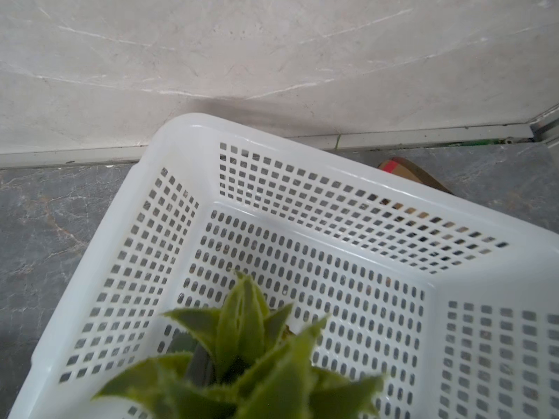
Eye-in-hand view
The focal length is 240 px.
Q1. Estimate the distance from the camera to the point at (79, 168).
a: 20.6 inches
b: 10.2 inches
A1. b

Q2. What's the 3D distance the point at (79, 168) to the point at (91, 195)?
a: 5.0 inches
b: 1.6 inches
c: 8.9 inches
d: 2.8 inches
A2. b

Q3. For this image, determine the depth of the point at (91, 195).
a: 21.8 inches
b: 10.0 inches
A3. b

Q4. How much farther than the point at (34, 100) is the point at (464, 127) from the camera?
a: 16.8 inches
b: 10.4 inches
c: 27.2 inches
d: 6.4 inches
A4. d

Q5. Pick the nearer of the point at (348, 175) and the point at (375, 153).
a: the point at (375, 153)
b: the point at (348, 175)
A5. b

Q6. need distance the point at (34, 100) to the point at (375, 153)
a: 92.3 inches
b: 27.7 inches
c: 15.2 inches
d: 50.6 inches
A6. c

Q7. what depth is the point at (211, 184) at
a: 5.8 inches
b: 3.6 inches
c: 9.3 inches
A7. c

